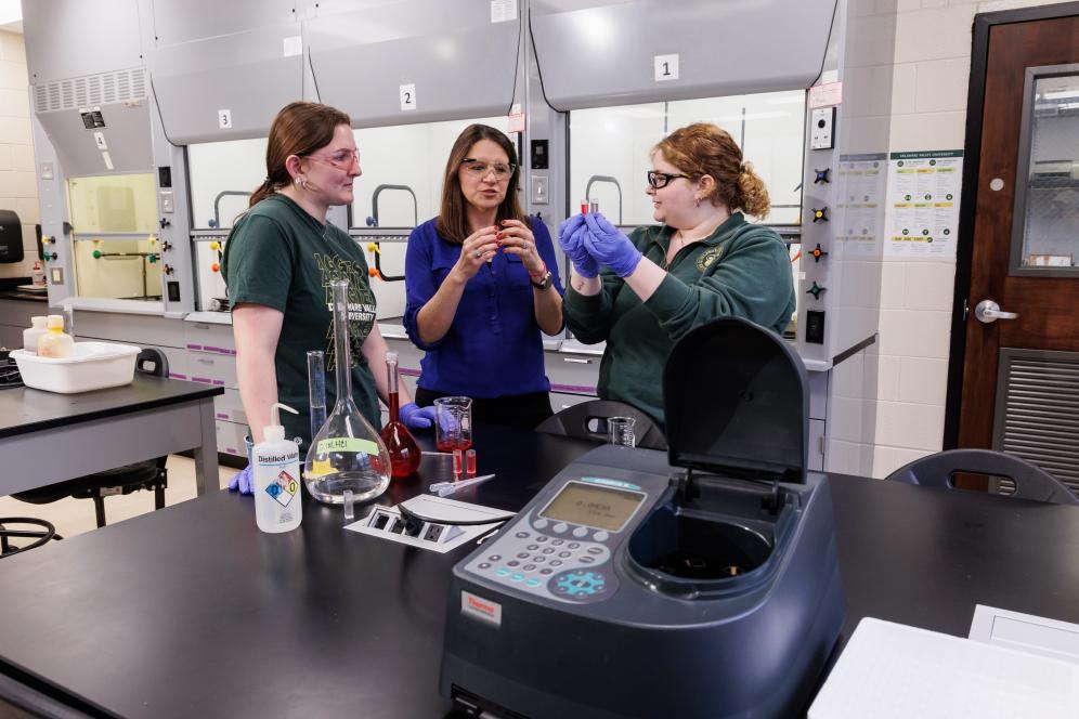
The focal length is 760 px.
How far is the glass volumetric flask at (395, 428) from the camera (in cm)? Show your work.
Opposite edges: (387, 353), (416, 473)
Actual span ≈ 22.2 cm
Span in pixels = √((416 - 387)² + (473 - 353)²) = 123 px
Depth = focal length × actual span / span in pixels = 760 × 22.2 / 123 = 137.2 cm
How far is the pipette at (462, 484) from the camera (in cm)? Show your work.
Opposite edges: (429, 488), (495, 476)
Actual span ≈ 11.5 cm
Span in pixels = √((495 - 429)² + (488 - 476)²) = 67 px
Depth = focal length × actual span / span in pixels = 760 × 11.5 / 67 = 130.4 cm
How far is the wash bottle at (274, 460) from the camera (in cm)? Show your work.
Opposite edges: (275, 403), (283, 532)
Actual span ≈ 19.2 cm
Span in pixels = √((283 - 275)² + (532 - 403)²) = 129 px
Depth = focal length × actual span / span in pixels = 760 × 19.2 / 129 = 113.1 cm
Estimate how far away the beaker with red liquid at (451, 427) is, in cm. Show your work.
Opposite edges: (453, 396), (453, 451)
Actual span ≈ 10.3 cm
Span in pixels = 451 - 396 = 55 px
Depth = focal length × actual span / span in pixels = 760 × 10.3 / 55 = 142.3 cm
